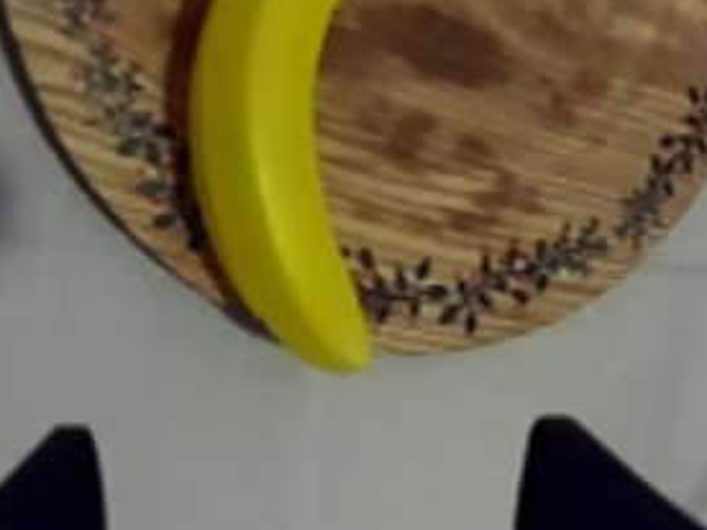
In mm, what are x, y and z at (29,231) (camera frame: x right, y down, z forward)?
(-103, -11, 303)

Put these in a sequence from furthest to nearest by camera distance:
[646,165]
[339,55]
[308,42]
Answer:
1. [646,165]
2. [339,55]
3. [308,42]

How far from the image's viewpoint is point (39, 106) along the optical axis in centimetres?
29.8

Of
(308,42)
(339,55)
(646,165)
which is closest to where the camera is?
(308,42)

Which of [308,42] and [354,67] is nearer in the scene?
[308,42]

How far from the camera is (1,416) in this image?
1.009 feet

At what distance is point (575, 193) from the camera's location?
383mm

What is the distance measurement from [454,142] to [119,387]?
150 millimetres

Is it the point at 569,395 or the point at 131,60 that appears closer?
the point at 131,60

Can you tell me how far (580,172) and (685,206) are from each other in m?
0.06

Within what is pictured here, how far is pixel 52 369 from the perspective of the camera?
1.029ft

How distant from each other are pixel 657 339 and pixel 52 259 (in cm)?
26.6

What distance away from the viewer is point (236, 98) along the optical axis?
28.8 centimetres

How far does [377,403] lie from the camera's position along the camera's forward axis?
1.217ft

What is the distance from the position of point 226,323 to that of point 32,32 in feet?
0.39

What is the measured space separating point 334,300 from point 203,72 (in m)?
0.08

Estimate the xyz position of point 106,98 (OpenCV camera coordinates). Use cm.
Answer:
(-7.7, -5.2, 30.0)

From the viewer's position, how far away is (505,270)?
0.37 m

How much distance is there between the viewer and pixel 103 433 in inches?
12.77

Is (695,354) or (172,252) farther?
(695,354)

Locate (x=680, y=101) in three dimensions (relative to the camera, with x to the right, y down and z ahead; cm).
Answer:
(13.9, -7.0, 40.2)

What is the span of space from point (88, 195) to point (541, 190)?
171mm

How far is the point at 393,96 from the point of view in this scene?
13.80 inches
